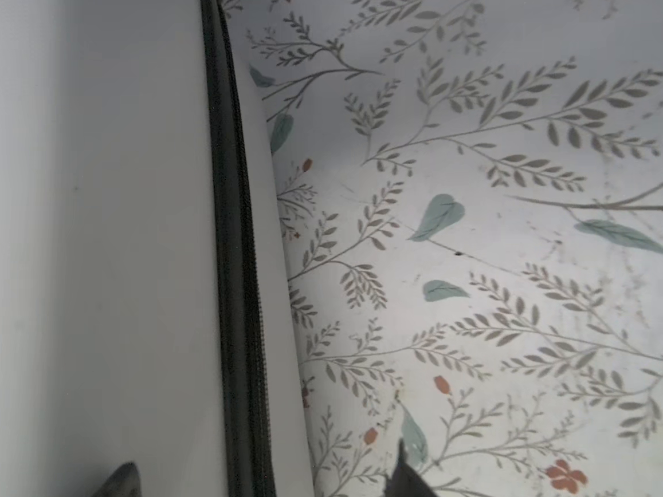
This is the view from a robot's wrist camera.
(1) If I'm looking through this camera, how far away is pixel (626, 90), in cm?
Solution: 21.8 cm.
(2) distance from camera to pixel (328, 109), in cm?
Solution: 26.3 cm.
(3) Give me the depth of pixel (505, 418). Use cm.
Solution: 21.4 cm.
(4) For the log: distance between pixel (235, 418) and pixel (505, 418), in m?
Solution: 0.156 m.
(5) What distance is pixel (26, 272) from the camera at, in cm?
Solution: 6.9 cm.
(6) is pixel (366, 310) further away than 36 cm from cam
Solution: Nope.
